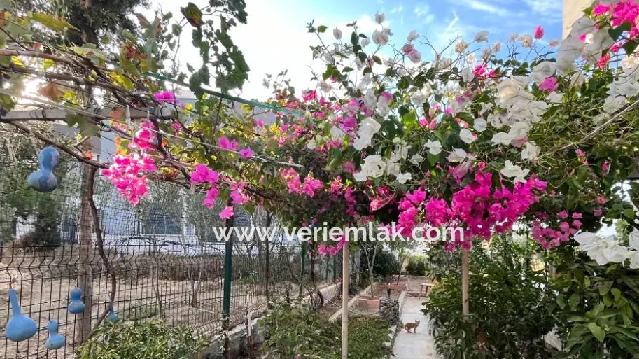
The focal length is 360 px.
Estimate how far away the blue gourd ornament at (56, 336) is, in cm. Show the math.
Edges: (55, 320), (53, 349)
Actual size: about 17.9 cm
Size in the image = sqrt((55 - 53)^2 + (349 - 320)^2) = 29 px
Distance = focal length * actual size / size in the image = 360 * 17.9 / 29 = 222.2 cm
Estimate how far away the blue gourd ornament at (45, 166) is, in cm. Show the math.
Edges: (46, 146), (42, 192)
Actual size: about 22.9 cm
Size in the image = sqrt((46 - 42)^2 + (192 - 146)^2) = 46 px
Distance = focal length * actual size / size in the image = 360 * 22.9 / 46 = 179.2 cm
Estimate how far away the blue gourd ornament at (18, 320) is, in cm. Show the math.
Edges: (9, 290), (35, 333)
Actual size: about 26.2 cm
Size in the image = sqrt((35 - 9)^2 + (333 - 290)^2) = 50 px
Distance = focal length * actual size / size in the image = 360 * 26.2 / 50 = 188.6 cm
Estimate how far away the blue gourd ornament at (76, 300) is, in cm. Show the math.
Edges: (76, 287), (76, 314)
Actual size: about 18.3 cm
Size in the image = 314 - 287 = 27 px
Distance = focal length * actual size / size in the image = 360 * 18.3 / 27 = 244.0 cm
